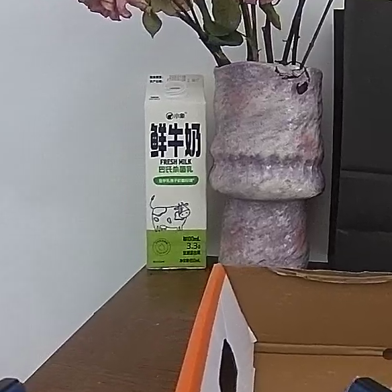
1. How wide does the hand have to open to take the milk carton @ (x=176, y=173)?
6.9 centimeters
2. Find the distance between the milk carton @ (x=176, y=173) and the camera.
57.3 centimeters
3. What length does the milk carton @ (x=176, y=173) have?
23.2 centimeters
